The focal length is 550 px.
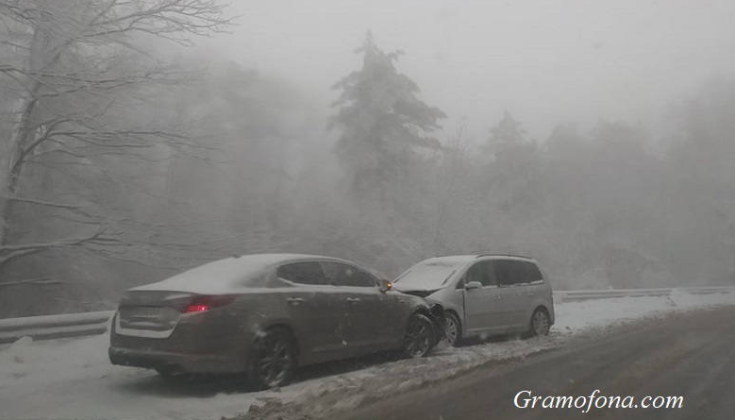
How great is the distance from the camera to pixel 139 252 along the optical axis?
14.4 m

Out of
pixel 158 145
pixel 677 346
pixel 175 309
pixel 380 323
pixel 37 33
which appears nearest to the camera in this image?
pixel 175 309

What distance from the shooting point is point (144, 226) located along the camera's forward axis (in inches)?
574

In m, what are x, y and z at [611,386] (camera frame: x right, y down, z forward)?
(2.91, 2.10, 6.63)

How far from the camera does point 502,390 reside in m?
6.44

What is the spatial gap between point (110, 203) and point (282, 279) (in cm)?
1051

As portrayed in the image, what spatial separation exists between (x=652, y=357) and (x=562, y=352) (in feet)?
4.41

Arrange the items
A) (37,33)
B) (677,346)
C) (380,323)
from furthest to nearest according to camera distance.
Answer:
(37,33) → (677,346) → (380,323)

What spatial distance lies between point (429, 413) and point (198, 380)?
2.78 metres

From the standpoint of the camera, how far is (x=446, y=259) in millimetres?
10909

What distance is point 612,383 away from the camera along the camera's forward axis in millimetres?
6775

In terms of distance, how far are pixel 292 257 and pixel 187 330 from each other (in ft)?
5.92

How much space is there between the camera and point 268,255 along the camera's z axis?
23.4 ft

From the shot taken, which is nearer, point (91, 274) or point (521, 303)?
point (521, 303)

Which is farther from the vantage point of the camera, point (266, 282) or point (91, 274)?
point (91, 274)

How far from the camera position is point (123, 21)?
14.5 metres

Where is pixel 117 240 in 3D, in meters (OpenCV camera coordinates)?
(-6.35, 0.77, 14.06)

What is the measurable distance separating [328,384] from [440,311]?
3.32 m

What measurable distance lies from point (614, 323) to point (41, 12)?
1447 cm

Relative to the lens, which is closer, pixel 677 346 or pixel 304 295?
pixel 304 295

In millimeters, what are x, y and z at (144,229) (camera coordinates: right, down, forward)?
(-5862, 523, 14568)

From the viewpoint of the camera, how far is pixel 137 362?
5.79m

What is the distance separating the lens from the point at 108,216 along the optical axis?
14187 millimetres
